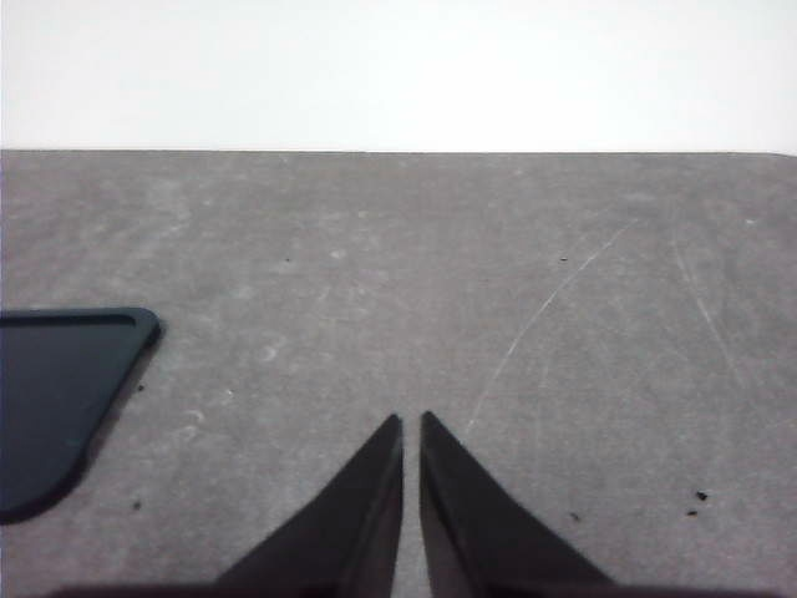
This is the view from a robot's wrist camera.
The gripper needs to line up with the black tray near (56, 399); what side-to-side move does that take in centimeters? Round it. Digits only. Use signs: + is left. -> 19
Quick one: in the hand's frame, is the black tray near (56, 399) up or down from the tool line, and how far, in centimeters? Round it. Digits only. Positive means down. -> 9
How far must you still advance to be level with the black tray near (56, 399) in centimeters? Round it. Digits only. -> 16
